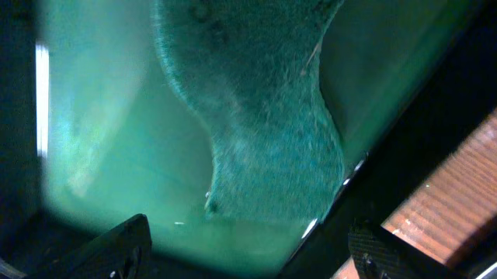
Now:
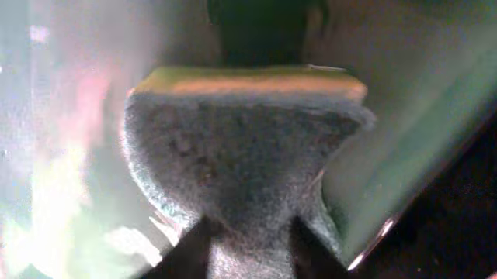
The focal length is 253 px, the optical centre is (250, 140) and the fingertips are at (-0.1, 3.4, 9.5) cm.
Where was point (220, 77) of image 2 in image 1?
out of view
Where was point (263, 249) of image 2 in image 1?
[268, 124]
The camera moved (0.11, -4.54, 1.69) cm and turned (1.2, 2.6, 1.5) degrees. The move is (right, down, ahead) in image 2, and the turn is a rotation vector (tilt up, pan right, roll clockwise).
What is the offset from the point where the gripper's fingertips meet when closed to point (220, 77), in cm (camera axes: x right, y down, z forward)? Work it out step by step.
In image 1: out of view, so can't triangulate
Depth by eye ≈ 7.9 cm
Right of the camera = (x − centre x) × depth / focal length = (220 − 250) × 7.9 / 253 = -0.9 cm
Down from the camera = (y − centre y) × depth / focal length = (77 − 140) × 7.9 / 253 = -2.0 cm
From the fingertips = (right, down, depth) − fingertips = (-0.9, -2.0, 7.9) − (-0.1, 3.4, 9.5) = (-0.8, -5.4, -1.6) cm
Would closing now pinch that exact spot? no
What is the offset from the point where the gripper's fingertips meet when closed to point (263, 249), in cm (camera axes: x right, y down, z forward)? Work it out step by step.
In image 1: (268, 124)
Lens distortion: small
With the camera's turn undone = (268, 124) rotated by (-1.2, -2.6, -1.5) degrees = (256, 129)
Parallax in y = 129 − 249 = -120 px
Pixels from centre = 129 − 140 = -11 px
Depth = (focal length × move down − pixels from centre × move ahead) / parallax = (253 × (-4.54) − (-11) × 1.69) / (-120) = (-1148.62 − (-18.59)) / (-120) = -1130.03 / (-120) = 9.4 cm
Right of the camera = (x − centre x) × depth / focal length = (263 − 250) × 9.4 / 253 = 0.5 cm
Down from the camera = (y − centre y) × depth / focal length = (249 − 140) × 9.4 / 253 = 4.0 cm
From the fingertips = (right, down, depth) − fingertips = (0.5, 4.0, 9.4) − (-0.1, 3.4, 9.5) = (0.6, 0.6, -0.1) cm
Would closing now pinch that exact spot? yes
